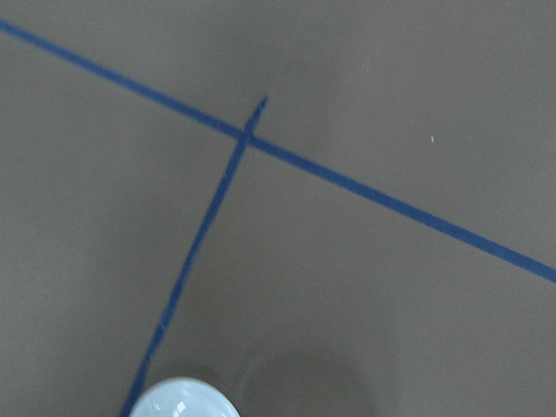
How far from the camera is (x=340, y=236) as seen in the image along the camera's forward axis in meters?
0.344

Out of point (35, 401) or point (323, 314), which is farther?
point (35, 401)

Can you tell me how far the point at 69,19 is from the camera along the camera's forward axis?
40.2 centimetres

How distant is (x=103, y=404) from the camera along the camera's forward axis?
0.363m

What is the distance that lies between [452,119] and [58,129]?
0.365m

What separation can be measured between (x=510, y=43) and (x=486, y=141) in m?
0.085

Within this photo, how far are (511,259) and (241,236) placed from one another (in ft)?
0.727

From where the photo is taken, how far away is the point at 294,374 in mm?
340

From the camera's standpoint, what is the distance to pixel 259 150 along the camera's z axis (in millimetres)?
361

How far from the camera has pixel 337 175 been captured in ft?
1.144

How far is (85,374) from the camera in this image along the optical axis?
14.48 inches

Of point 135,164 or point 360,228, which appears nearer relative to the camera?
point 360,228

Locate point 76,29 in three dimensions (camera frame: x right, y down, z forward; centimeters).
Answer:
(-20.0, -18.0, 40.0)

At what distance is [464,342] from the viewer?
1.059 feet

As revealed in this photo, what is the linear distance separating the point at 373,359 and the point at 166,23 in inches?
14.06

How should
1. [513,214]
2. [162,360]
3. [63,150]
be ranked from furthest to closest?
[63,150], [162,360], [513,214]

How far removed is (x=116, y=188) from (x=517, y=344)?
368mm

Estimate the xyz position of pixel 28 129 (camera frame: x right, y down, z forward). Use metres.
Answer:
(-0.249, -0.081, 0.400)

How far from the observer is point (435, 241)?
0.332 meters

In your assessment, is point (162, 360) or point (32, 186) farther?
point (32, 186)

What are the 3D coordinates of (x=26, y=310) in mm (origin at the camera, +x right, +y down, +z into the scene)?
(-239, 95, 382)

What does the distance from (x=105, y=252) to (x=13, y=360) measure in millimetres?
137

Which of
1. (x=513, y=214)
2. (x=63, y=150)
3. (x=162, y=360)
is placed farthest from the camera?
(x=63, y=150)
